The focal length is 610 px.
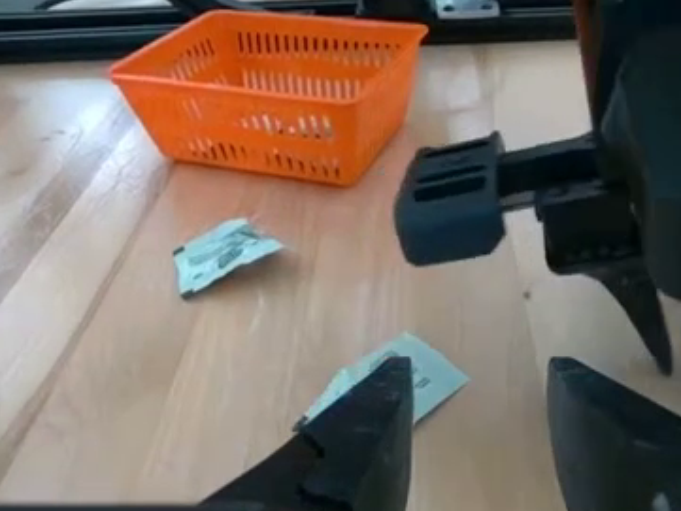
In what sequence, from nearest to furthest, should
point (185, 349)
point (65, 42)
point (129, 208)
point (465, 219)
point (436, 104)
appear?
point (465, 219) < point (185, 349) < point (129, 208) < point (436, 104) < point (65, 42)

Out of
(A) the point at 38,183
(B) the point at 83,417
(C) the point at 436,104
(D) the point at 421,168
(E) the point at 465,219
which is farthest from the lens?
(C) the point at 436,104

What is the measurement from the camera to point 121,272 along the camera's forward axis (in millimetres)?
301

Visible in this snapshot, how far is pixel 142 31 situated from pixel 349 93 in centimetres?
21.4

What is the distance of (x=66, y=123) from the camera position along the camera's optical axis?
44.2 centimetres

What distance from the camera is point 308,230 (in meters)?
0.311

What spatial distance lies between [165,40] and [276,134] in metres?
0.107

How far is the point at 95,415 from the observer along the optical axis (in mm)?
233

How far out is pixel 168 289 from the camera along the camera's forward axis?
28.7cm

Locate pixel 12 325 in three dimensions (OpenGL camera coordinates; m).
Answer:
(-0.139, -0.030, -0.279)

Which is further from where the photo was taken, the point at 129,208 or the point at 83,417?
the point at 129,208

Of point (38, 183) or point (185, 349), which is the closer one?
point (185, 349)

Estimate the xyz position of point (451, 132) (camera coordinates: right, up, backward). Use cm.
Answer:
(7.0, 7.6, -37.7)

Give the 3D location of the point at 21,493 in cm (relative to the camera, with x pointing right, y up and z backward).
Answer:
(-10.4, -7.8, -21.1)

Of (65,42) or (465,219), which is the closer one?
(465,219)

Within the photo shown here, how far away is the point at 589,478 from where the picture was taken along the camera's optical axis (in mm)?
81

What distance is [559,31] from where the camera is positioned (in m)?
0.475

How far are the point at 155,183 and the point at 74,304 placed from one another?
9.9 cm

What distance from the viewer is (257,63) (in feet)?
1.415

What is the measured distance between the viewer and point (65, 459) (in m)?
0.220

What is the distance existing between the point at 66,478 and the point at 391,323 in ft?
0.417

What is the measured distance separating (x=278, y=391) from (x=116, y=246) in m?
0.135

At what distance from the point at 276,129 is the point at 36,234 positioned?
0.440 ft
